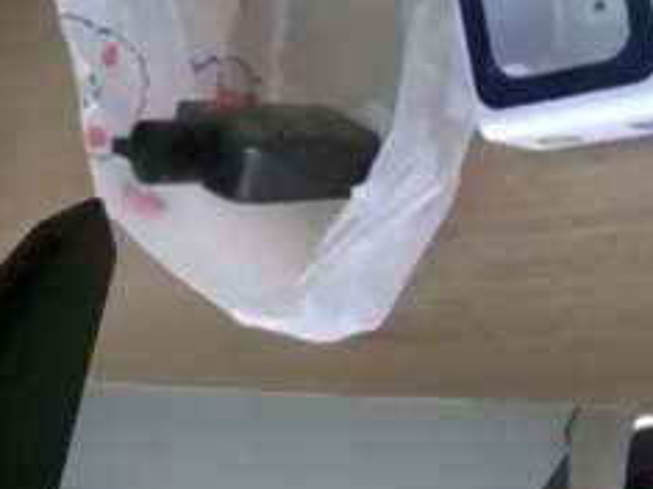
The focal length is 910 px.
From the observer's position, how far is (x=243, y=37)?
564 millimetres

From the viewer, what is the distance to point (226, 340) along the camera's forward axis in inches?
23.13

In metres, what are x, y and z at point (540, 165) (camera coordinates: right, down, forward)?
(0.101, -0.037, 0.424)

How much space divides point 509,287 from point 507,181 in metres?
0.051

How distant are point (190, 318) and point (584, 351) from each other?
11.34 inches

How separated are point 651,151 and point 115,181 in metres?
0.276

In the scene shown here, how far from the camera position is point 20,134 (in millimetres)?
748

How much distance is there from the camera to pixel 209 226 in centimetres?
50.0

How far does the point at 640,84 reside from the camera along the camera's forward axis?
13.22 inches

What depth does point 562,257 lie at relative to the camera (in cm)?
41.8

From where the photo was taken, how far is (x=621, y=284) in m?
0.399

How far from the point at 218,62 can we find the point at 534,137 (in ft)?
0.796

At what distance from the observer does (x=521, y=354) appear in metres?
0.437

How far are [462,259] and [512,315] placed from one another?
0.039m

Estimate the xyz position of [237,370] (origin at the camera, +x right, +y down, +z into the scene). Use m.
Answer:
(-0.055, 0.080, 0.581)

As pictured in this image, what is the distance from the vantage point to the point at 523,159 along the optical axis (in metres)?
0.430

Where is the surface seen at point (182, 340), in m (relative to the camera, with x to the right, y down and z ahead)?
(-0.096, 0.064, 0.617)

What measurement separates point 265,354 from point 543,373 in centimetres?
19.4
